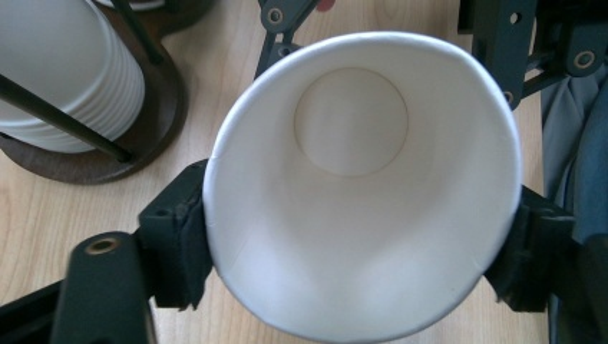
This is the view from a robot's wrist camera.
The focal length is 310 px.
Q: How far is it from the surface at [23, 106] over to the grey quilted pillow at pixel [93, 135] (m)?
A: No grey quilted pillow in this image
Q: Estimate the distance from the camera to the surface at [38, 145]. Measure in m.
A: 0.165
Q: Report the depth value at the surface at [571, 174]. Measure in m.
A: 0.213
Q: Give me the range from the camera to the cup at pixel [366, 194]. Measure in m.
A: 0.115
